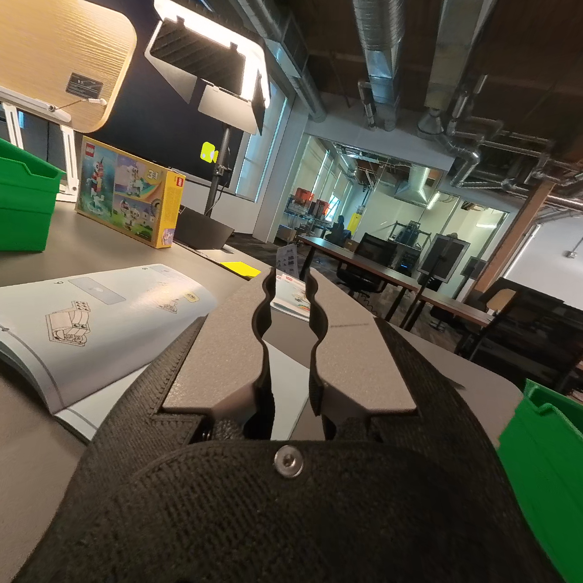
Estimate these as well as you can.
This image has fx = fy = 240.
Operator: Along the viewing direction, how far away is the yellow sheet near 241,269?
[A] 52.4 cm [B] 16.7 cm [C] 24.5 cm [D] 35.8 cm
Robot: A
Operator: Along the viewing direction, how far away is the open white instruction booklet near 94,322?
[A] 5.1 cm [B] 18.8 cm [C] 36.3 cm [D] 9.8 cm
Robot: B
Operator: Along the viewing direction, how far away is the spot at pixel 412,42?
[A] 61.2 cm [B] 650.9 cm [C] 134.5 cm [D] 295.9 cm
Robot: D
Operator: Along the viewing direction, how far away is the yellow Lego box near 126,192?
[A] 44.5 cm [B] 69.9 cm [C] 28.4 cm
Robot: A
